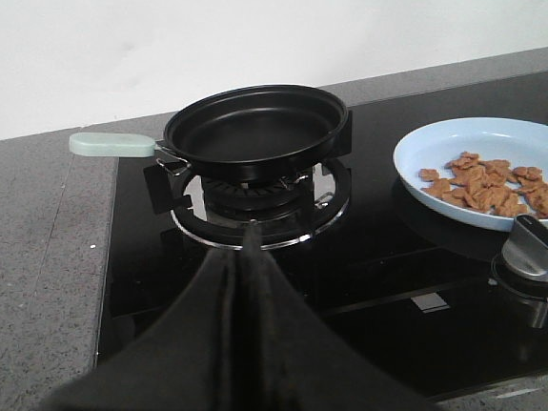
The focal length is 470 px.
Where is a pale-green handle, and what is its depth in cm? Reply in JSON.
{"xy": [85, 144], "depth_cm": 34.3}
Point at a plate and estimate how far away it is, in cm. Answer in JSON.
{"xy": [517, 140], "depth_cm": 48.7}
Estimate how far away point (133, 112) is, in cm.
68.5
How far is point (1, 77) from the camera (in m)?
0.63
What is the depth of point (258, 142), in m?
0.45
